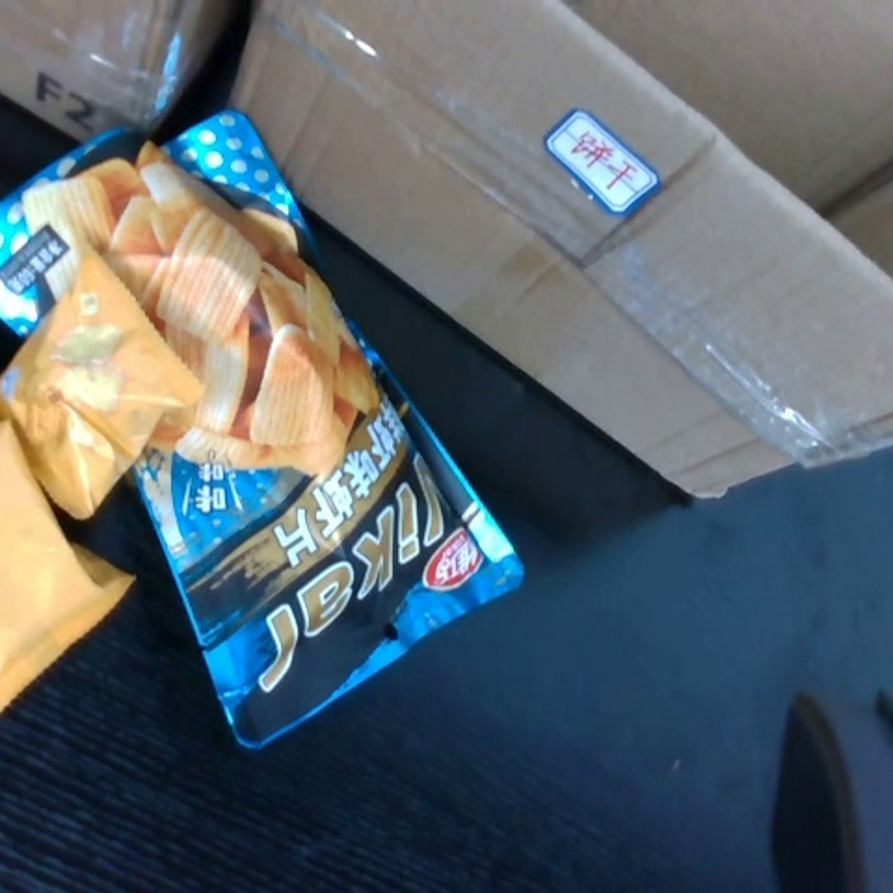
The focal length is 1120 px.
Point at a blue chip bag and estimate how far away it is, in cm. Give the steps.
Location: (322, 531)
Edge pixels: (73, 153), (388, 663)
Span in pixels = √((388 − 73)² + (663 − 153)²) = 599 px
Actual span ≈ 22.7 cm
Depth = focal length × actual span / span in pixels = 1120 × 22.7 / 599 = 42.4 cm
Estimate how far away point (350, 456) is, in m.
0.435
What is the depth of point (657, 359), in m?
0.463
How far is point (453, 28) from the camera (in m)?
0.372
